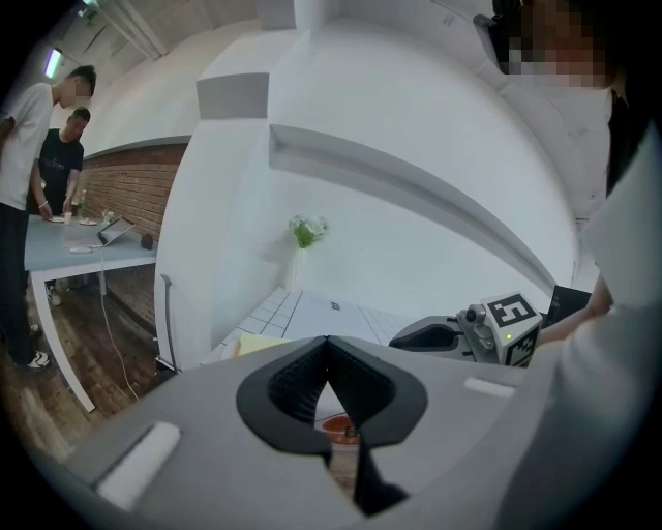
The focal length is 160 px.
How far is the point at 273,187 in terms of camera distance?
0.72 metres

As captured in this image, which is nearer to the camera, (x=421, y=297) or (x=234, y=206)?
(x=234, y=206)

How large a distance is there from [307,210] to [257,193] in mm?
269

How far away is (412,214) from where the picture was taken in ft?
2.51

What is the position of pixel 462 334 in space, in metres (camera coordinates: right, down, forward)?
(0.181, 0.099, 0.163)

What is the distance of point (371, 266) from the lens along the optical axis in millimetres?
781

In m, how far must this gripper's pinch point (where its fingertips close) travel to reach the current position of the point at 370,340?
0.42

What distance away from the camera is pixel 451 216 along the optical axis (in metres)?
0.77

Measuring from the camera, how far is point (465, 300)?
831 millimetres

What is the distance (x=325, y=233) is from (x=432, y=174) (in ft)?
1.93

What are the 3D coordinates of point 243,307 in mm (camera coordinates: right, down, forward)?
(-464, 246, 762)

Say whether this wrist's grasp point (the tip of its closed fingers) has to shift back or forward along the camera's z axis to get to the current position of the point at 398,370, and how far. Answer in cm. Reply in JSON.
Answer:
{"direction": "back", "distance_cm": 5.0}

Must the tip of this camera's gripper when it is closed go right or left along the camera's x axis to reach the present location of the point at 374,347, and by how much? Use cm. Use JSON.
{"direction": "right", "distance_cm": 2.1}

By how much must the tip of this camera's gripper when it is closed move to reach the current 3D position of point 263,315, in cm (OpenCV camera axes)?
(-20.2, 10.1, 31.4)

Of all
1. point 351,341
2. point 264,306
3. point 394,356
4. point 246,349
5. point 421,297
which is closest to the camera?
point 394,356

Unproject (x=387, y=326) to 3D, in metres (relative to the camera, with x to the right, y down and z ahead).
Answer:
(0.242, 0.270, 0.608)

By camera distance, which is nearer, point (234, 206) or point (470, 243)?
point (234, 206)

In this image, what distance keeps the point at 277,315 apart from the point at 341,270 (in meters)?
0.41

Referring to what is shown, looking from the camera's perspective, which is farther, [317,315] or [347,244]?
[347,244]

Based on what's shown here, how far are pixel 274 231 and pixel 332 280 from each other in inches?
14.87

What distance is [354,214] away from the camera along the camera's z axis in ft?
2.47

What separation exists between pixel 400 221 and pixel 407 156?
0.32m

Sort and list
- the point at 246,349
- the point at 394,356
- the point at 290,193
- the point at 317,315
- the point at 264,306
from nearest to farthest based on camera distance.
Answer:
the point at 394,356 → the point at 246,349 → the point at 264,306 → the point at 317,315 → the point at 290,193

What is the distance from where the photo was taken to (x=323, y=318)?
53.2 centimetres

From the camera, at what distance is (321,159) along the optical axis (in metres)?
0.72

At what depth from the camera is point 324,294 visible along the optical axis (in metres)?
0.78

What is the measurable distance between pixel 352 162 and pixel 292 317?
0.78 meters
